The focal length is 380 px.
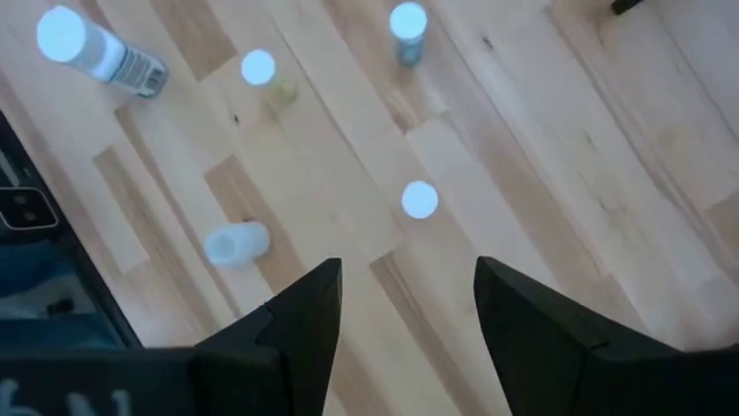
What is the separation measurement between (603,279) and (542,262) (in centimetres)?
5.3

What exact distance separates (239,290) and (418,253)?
6.74 inches

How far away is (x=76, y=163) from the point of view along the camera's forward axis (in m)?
0.36

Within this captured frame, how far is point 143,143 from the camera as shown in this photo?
1.171ft

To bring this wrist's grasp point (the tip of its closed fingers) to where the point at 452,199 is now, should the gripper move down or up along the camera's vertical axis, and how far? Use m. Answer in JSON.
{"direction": "up", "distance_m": 0.028}

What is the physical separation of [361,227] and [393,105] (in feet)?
0.37

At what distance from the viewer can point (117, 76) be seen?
30.2 centimetres

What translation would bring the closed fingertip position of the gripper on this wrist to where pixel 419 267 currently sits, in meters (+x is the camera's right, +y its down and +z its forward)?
(0.030, 0.032, 0.226)

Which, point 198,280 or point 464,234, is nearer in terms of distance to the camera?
point 464,234

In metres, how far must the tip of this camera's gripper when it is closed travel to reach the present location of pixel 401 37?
0.22

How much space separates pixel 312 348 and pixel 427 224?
267 mm

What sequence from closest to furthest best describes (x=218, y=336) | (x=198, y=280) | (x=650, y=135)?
1. (x=218, y=336)
2. (x=650, y=135)
3. (x=198, y=280)

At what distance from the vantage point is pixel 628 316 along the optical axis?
31.8 centimetres

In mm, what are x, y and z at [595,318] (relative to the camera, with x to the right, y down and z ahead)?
(41, 20, 69)

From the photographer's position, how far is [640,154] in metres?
0.31

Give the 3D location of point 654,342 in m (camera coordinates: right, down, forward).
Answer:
(0.046, 0.022, 0.062)

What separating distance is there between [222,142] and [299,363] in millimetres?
324

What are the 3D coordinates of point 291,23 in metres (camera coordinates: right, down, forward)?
(-0.076, -0.170, 0.340)

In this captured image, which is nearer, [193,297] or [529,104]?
[529,104]

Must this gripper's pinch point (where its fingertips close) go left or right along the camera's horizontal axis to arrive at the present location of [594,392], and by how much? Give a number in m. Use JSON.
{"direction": "right", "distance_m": 0.023}

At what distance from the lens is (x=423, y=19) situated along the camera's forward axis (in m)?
0.27

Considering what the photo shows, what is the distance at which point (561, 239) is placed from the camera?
12.68 inches

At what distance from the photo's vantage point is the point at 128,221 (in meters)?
0.36

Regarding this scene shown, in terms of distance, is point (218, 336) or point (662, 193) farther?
point (662, 193)

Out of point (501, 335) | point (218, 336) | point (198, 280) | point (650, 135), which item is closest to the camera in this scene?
point (218, 336)

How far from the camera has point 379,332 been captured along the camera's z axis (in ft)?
1.12

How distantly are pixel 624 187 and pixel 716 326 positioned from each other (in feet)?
0.46
